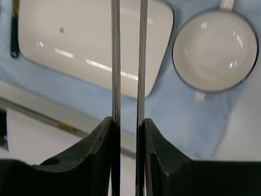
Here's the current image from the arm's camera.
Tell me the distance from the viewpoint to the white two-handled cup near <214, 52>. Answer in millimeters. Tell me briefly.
The camera is separated from the white two-handled cup near <214, 52> by 300mm.
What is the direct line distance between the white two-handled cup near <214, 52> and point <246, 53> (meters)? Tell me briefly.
The distance of the white two-handled cup near <214, 52> from point <246, 53> is about 0.044m.
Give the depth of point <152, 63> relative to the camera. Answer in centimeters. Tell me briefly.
Point <152, 63> sits 32.7cm from the camera.
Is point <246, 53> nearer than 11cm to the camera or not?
no
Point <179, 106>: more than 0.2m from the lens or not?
yes
